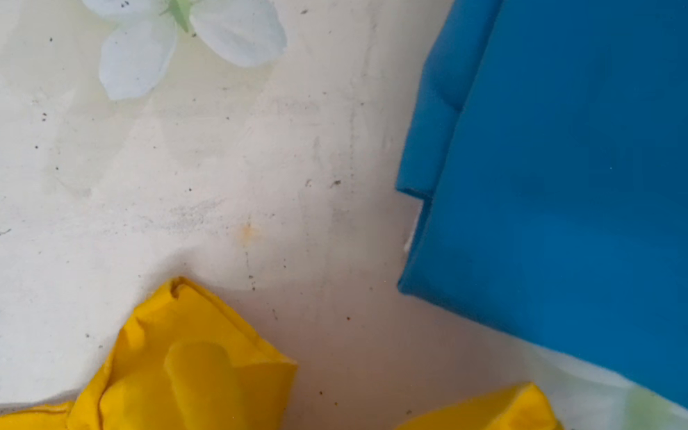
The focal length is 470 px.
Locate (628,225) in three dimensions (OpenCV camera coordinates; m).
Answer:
(0.079, 0.003, 0.163)

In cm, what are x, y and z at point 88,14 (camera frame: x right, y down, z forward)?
(-12.0, -9.0, 19.8)

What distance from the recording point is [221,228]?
201mm

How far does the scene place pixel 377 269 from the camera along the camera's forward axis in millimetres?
204

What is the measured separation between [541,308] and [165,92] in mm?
164

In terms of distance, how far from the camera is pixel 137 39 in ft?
0.65

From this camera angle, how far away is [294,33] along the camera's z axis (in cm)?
20.2

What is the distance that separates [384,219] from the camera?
204mm

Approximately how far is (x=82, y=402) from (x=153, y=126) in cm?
12.5

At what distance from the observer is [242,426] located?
0.304 ft

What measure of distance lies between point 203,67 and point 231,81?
1.4cm

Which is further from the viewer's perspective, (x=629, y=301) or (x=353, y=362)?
(x=353, y=362)

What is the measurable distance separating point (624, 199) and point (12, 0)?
0.853 feet

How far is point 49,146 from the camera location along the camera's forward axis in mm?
197

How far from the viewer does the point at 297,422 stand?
7.99 inches

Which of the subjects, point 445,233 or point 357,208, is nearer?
point 445,233

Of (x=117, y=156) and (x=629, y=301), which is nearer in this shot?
(x=629, y=301)
